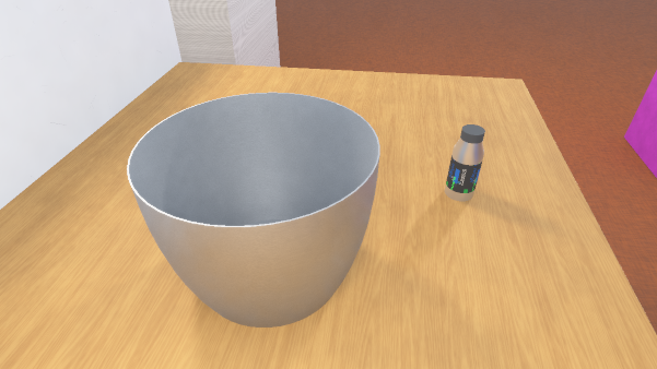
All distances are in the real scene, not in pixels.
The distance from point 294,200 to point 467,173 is 24 cm.
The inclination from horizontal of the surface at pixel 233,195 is 73°.
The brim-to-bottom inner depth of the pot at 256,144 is 18 cm.
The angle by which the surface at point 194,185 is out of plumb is 10°.
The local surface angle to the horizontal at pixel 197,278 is 81°.
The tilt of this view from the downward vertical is 53°.
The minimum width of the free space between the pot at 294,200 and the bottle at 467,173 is 17 cm.
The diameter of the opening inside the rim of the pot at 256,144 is 24 cm.
